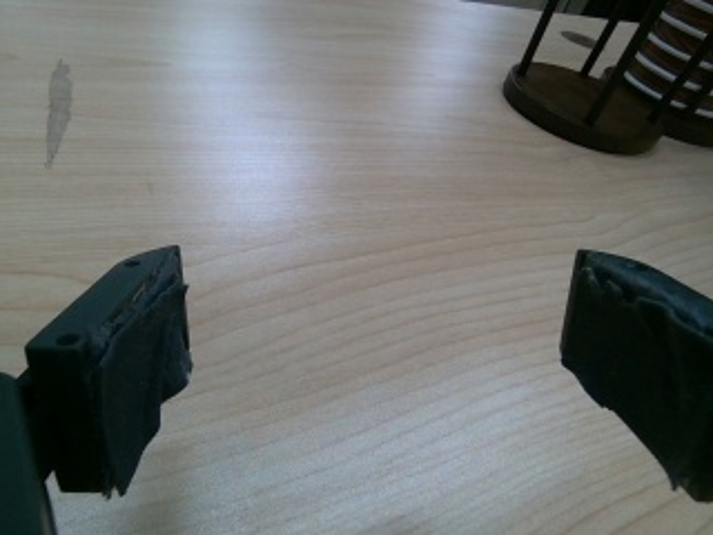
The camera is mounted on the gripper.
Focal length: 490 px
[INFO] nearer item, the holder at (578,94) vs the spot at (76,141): the spot at (76,141)
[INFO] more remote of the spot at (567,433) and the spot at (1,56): the spot at (1,56)
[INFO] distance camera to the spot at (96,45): 25.5 centimetres
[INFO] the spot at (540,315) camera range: 18.4 centimetres
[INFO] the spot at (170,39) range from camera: 28.1 centimetres
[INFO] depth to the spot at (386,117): 27.4 centimetres
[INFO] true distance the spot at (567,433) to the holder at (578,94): 26.8 centimetres
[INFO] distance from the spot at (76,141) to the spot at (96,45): 9.8 centimetres
